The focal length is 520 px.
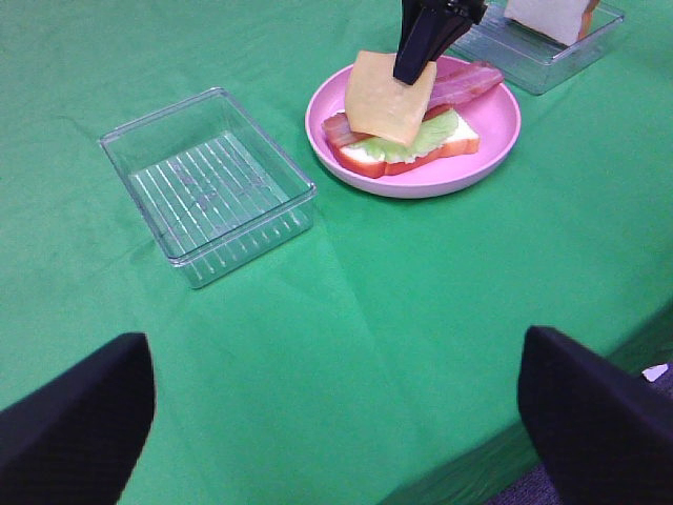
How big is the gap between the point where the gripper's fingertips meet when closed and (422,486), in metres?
0.261

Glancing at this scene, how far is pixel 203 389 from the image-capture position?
37.9 centimetres

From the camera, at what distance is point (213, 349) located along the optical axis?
399mm

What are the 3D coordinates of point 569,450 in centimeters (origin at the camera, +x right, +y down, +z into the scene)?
(4.5, 4.2, 10.1)

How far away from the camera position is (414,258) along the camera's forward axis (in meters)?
0.442

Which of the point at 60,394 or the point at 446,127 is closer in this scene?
the point at 60,394

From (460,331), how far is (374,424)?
0.096 metres

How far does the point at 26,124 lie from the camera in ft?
1.981

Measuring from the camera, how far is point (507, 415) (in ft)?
1.163

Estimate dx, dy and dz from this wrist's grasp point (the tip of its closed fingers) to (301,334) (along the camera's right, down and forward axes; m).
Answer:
(-0.026, 0.049, 0.282)

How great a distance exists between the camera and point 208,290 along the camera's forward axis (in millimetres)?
435

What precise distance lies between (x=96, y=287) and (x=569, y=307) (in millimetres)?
387

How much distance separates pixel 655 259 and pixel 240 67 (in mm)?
495

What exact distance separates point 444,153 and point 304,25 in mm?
320

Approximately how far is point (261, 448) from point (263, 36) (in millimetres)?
534

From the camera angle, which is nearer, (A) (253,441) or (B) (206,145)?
(A) (253,441)

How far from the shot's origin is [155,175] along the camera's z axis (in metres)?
0.532

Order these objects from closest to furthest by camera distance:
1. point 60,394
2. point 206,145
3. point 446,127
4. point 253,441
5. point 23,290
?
1. point 60,394
2. point 253,441
3. point 23,290
4. point 446,127
5. point 206,145

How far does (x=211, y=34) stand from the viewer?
2.329 feet

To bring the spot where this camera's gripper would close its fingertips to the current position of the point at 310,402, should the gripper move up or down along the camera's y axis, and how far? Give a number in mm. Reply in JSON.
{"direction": "down", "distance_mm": 90}

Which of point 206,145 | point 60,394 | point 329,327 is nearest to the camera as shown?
point 60,394

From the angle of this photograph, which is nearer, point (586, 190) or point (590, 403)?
point (590, 403)

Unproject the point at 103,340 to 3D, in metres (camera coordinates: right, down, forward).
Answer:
(-0.182, 0.087, 0.412)

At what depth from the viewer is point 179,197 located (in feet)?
1.669

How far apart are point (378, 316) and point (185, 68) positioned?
1.411 ft

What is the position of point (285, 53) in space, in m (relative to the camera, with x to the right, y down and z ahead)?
(-0.063, -0.226, 0.667)

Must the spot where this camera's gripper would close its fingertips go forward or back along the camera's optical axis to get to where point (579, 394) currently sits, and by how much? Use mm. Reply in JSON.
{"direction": "back", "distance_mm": 25}
